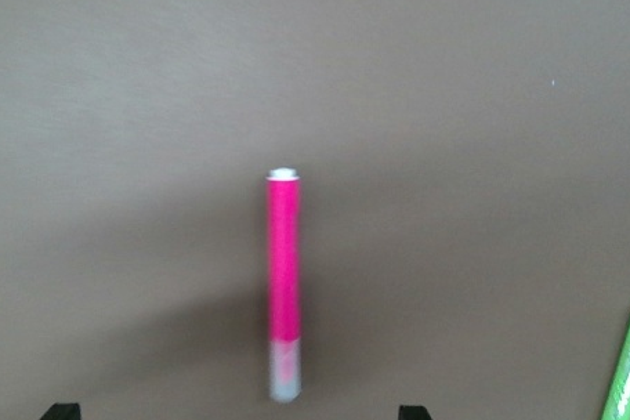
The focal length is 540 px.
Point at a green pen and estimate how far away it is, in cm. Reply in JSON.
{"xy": [625, 399], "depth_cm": 34.1}
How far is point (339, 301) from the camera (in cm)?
31.5
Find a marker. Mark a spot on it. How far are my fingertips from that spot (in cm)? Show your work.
Where the fingertips would meet: pixel (241, 417), depth ≈ 16.4 cm
Marker: pixel (285, 285), depth ≈ 29.8 cm
Ahead = object depth − fingertip depth = 29.8 − 16.4 = 13.4 cm
Right of the fingertips ≈ 1.6 cm
Down from the fingertips ≈ -2.3 cm
Total distance = √(ahead² + right² + down²) = √(13.4² + 1.6² + (-2.3)²) = 13.7 cm
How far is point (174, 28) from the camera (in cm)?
28.1
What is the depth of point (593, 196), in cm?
32.8
